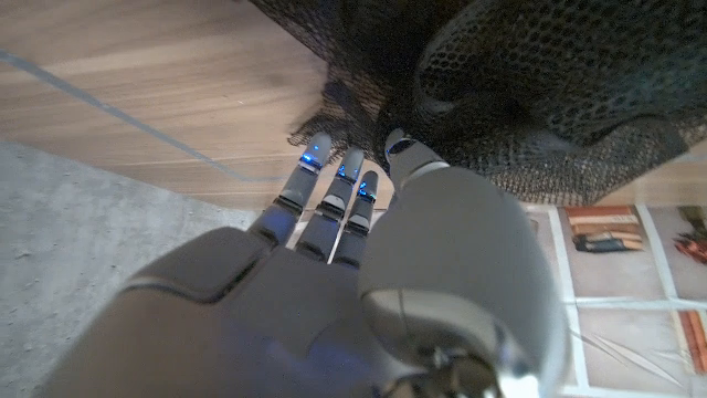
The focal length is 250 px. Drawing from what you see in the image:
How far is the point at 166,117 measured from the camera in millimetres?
266

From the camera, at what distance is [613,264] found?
505mm

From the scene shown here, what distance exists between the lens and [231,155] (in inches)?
13.89

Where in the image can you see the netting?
[530,88]

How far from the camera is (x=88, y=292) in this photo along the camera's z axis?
1.372 feet

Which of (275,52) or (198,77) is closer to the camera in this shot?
(275,52)

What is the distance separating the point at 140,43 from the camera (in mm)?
176

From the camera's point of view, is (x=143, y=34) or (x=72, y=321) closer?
(x=143, y=34)

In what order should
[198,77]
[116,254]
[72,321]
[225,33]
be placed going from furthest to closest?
[116,254], [72,321], [198,77], [225,33]

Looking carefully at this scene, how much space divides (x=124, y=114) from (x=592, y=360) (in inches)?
32.70

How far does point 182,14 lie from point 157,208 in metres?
0.51

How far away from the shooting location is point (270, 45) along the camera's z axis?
174mm

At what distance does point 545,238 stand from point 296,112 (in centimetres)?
58.4

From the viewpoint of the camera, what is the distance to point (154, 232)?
0.52m

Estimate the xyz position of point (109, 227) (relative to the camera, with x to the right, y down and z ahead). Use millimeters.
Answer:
(-455, 33, 451)

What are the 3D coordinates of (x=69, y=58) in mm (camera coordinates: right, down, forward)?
(-223, -107, 190)

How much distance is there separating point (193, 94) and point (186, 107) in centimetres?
3.0

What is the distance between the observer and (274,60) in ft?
0.61
